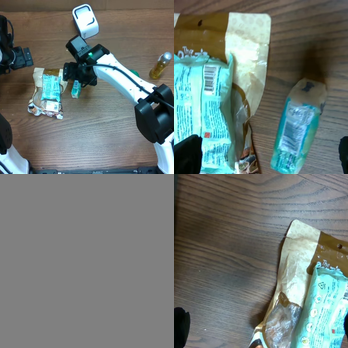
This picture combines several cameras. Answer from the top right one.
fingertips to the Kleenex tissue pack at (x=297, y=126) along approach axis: 1.7 cm.
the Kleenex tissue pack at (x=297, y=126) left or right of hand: Right.
